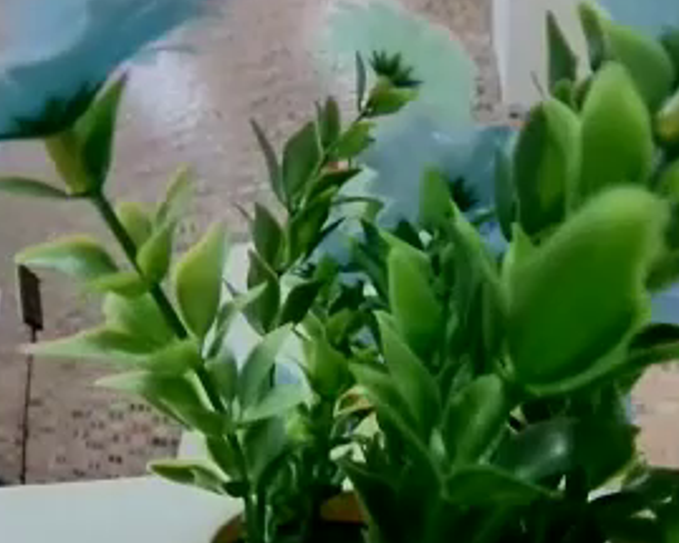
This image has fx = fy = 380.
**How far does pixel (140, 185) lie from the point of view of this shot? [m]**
about 2.74 metres

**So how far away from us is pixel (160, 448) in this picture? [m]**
about 1.86 metres

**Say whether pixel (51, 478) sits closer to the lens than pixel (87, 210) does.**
yes

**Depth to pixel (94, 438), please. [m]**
about 2.04 metres

